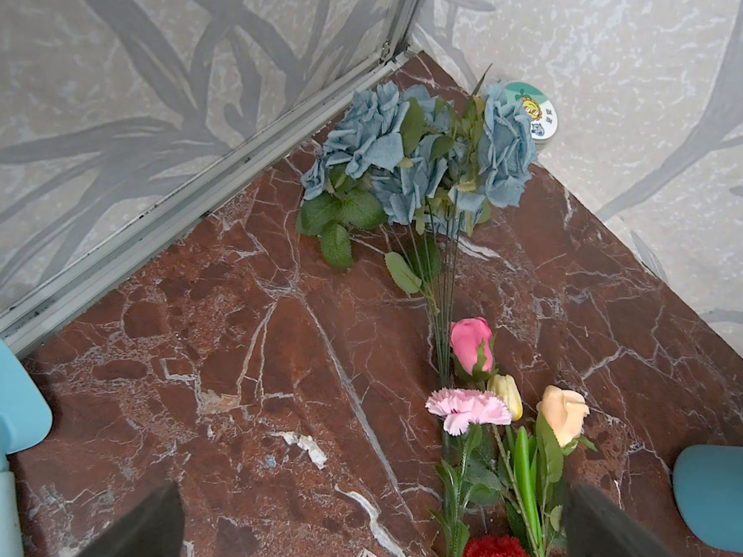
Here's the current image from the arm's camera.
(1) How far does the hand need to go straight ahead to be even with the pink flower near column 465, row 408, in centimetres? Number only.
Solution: 18.8
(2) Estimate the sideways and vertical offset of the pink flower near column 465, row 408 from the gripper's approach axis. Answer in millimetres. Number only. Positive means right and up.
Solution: 79, -147
